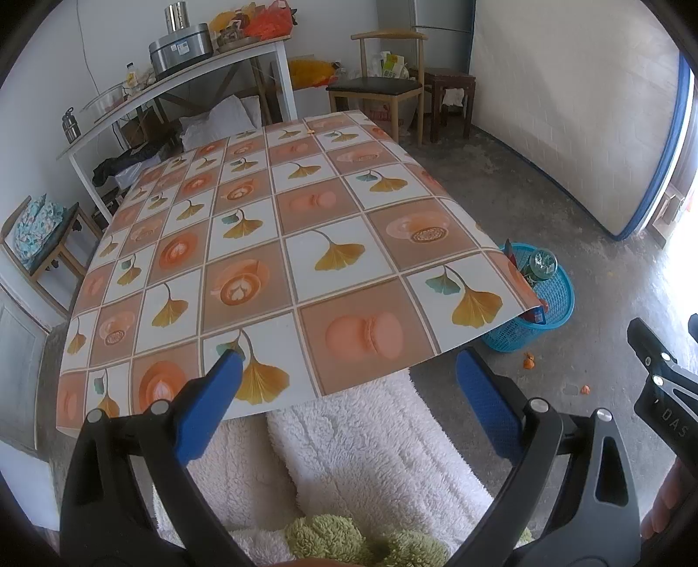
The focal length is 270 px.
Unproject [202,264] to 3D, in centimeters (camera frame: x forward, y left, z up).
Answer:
(28.4, 17.6, 1.6)

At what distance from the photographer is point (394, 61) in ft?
4.845

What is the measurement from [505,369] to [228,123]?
1740 mm

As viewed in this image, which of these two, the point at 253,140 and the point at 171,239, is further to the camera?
the point at 253,140

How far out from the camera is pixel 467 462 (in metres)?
0.490

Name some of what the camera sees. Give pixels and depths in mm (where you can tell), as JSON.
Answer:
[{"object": "table", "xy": [279, 244], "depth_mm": 289}, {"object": "shelf", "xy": [176, 77]}]

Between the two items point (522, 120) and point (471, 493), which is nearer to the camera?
point (471, 493)

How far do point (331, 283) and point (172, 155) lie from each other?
4.591 feet

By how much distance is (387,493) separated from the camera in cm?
14.6

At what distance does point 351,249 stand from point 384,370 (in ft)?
0.417

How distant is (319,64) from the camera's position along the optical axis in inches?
63.74

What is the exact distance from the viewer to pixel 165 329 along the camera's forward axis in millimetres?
229

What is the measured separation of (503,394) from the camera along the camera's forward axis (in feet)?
0.237

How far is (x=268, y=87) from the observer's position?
148.7 cm

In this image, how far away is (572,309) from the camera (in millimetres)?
468

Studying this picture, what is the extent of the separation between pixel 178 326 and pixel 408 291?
0.230 m

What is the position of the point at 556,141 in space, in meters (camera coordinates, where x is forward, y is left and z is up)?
(1.005, -1.122, 0.752)
